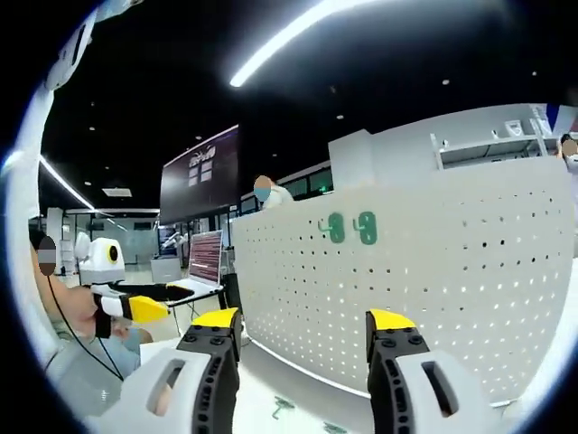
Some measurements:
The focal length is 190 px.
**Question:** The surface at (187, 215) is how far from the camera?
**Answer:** about 0.761 m

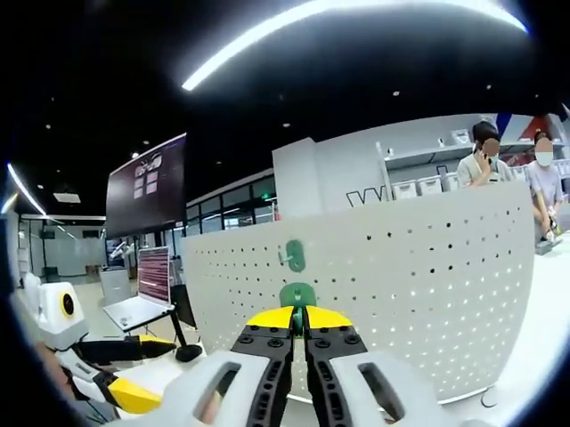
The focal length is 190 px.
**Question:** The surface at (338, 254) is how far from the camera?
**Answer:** about 0.233 m

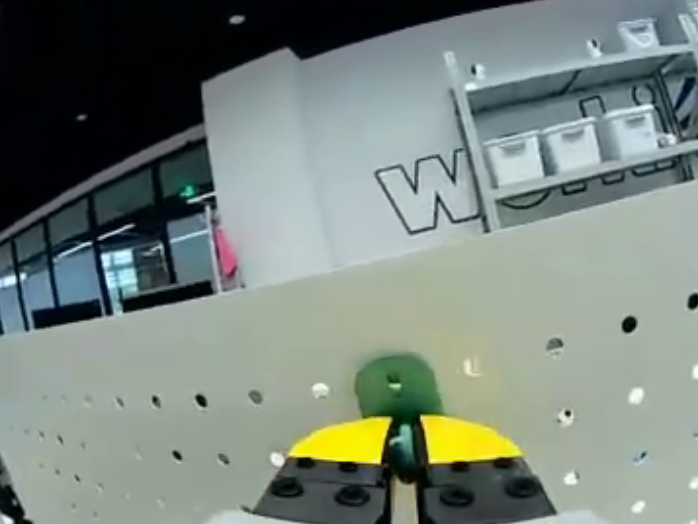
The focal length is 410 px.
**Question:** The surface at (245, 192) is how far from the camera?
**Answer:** about 2.653 m

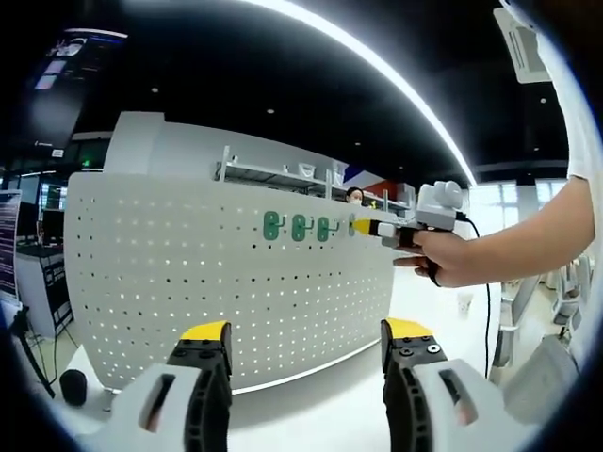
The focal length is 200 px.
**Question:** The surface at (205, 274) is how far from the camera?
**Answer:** about 0.251 m

